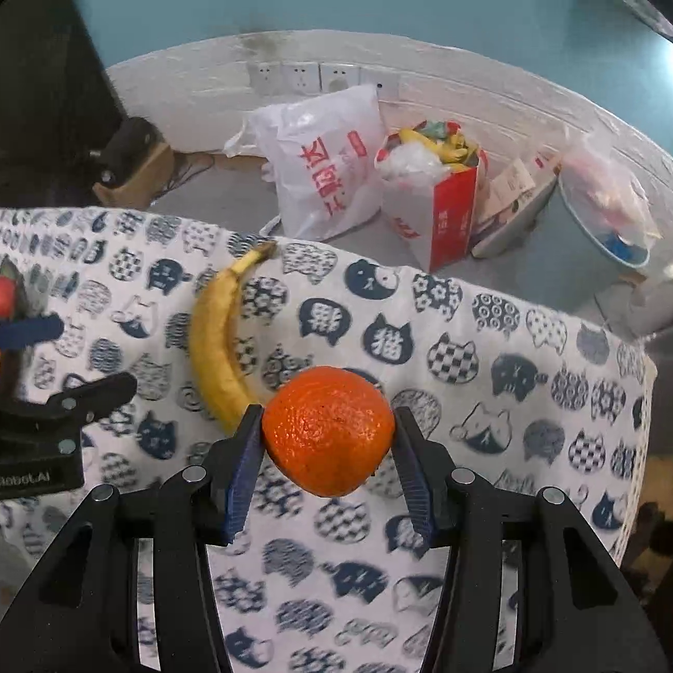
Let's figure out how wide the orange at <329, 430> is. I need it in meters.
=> roughly 0.041 meters
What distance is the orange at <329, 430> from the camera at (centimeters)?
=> That's 9.4 centimeters.
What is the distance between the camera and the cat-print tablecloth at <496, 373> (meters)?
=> 0.209 meters, roughly.
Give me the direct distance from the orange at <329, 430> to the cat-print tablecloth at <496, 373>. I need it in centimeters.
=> roughly 16.8 centimeters
